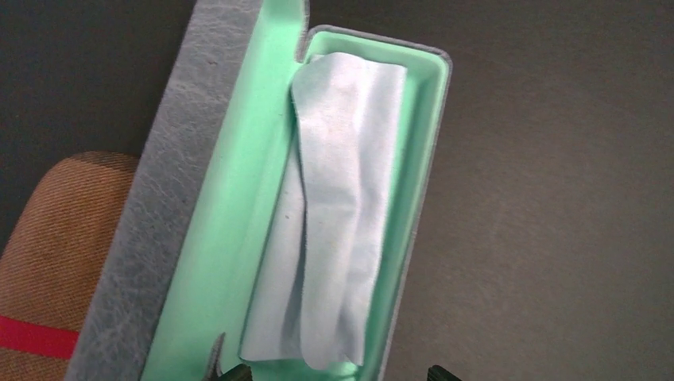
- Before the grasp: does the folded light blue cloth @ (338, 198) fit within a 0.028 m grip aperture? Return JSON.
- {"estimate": false}
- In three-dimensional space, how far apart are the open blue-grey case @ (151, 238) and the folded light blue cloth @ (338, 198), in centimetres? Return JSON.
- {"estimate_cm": 8.2}
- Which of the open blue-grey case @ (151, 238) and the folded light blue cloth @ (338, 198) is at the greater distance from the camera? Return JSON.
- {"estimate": "folded light blue cloth"}
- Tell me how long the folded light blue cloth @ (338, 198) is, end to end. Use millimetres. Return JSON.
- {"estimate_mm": 130}
